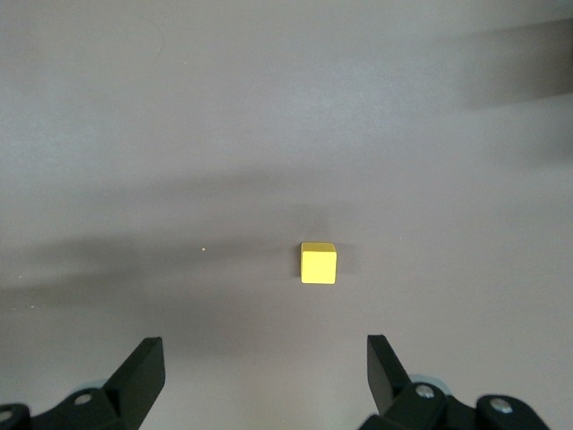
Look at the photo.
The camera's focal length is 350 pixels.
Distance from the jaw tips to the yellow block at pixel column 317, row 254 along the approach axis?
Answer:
The yellow block at pixel column 317, row 254: 0.343 meters.
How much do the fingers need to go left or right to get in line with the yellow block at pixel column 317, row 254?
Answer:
Looks like 0.056 meters to the right.
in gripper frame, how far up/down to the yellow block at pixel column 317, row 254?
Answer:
The gripper should go 0.037 meters down.
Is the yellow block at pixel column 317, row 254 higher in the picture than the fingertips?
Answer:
Yes.
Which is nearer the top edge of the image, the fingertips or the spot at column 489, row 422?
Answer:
The fingertips are closer to the top edge than the spot at column 489, row 422.
